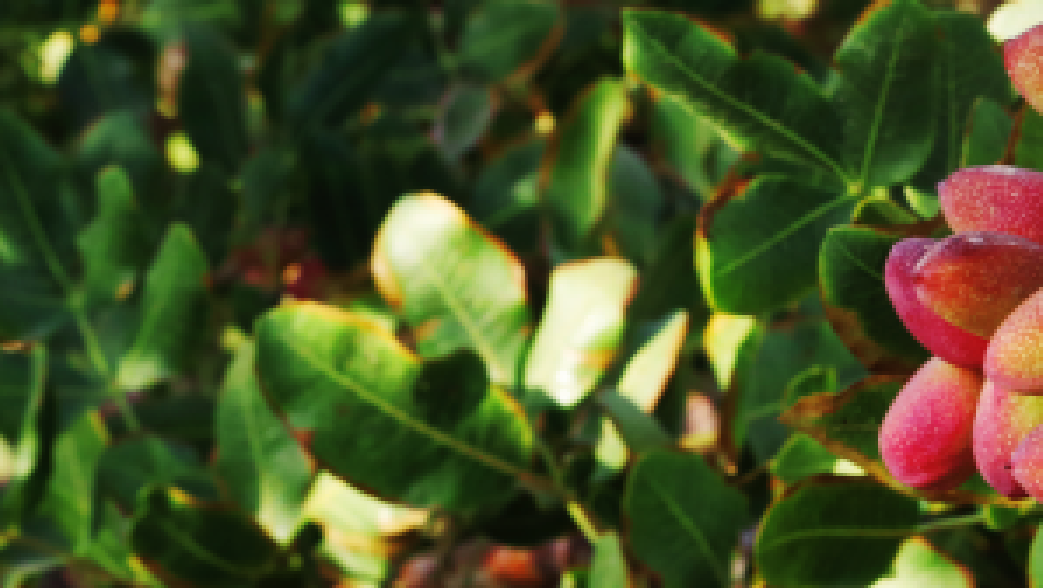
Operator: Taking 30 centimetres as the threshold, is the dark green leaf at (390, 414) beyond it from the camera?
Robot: yep
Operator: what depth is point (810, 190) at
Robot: 41.5 centimetres
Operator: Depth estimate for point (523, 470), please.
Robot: 44.7 centimetres
